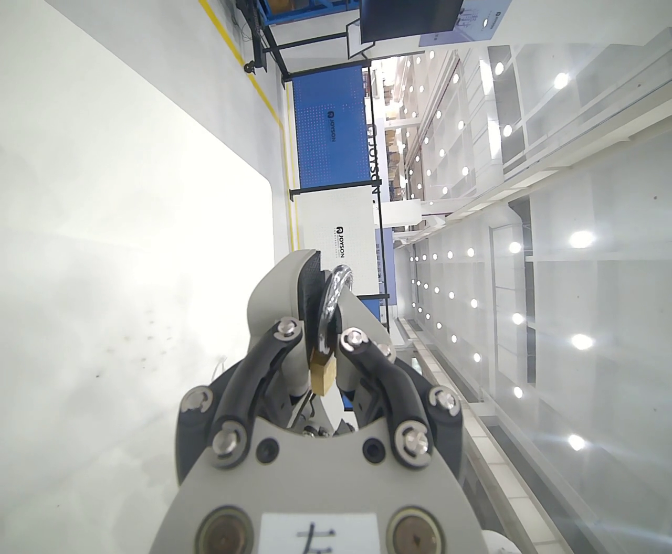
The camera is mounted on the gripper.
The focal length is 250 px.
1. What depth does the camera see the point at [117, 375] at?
0.24 m
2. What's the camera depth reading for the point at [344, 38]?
2.43 m
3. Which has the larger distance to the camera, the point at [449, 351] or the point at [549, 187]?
the point at [449, 351]
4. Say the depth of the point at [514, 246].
5.70 m
